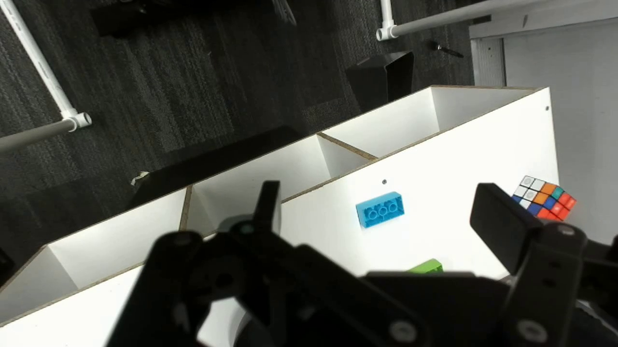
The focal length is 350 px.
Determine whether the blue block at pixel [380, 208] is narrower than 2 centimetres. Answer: No
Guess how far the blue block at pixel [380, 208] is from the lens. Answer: 515 millimetres
